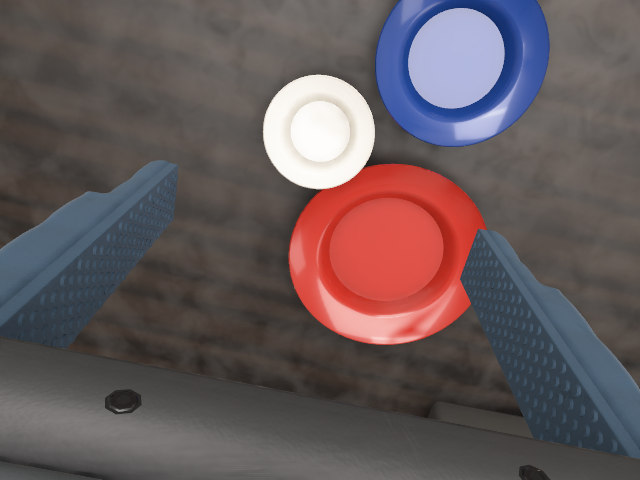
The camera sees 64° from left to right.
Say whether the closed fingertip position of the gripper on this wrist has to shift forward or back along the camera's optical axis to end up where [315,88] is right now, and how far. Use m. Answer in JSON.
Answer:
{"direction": "forward", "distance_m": 0.240}

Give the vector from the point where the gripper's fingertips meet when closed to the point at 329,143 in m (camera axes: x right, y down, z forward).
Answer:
(0.007, -0.083, 0.268)

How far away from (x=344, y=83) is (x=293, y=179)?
9.6cm

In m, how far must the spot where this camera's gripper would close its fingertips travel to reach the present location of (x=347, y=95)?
0.27

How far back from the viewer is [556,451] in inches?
3.10

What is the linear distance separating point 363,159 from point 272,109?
92 mm

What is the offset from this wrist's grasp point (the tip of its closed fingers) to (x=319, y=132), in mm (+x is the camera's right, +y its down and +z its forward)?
(-2, -93, 266)

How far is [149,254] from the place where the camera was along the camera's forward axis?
1.774 feet

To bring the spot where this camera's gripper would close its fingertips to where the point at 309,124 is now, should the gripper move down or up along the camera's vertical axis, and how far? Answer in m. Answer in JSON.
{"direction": "up", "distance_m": 0.100}

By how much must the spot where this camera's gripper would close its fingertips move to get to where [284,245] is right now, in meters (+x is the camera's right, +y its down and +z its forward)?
(-0.039, 0.012, 0.323)

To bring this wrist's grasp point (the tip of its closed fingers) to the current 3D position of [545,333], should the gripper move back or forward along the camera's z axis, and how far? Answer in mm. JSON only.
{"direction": "back", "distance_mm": 70}

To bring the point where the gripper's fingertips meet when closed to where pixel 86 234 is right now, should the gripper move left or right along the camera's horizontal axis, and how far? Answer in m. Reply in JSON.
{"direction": "left", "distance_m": 0.063}

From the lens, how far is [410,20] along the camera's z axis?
0.42 meters

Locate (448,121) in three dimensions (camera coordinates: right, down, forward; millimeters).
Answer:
(114, -105, 456)

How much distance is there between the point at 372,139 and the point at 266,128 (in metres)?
0.10

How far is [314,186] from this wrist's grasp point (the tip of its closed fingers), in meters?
0.27

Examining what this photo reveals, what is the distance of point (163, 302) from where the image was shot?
0.56 metres

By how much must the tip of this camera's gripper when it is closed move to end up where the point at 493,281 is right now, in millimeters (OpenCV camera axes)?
(59, 21, -29)

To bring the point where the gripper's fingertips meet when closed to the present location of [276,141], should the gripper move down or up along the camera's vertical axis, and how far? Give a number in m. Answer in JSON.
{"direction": "up", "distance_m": 0.083}

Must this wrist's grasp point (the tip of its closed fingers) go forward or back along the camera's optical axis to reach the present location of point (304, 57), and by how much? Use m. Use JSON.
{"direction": "forward", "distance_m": 0.249}
